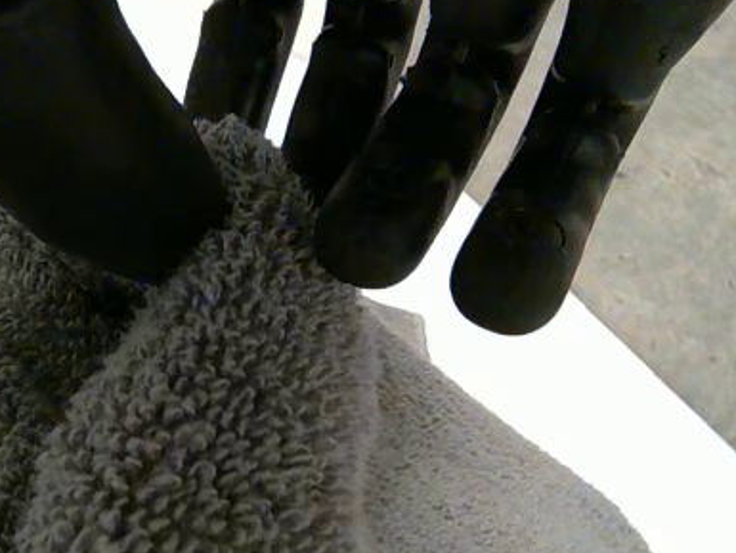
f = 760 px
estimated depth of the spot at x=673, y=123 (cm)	66
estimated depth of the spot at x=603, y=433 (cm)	49
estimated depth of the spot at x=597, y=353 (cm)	60
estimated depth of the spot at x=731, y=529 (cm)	49
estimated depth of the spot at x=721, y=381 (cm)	61
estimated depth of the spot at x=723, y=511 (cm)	50
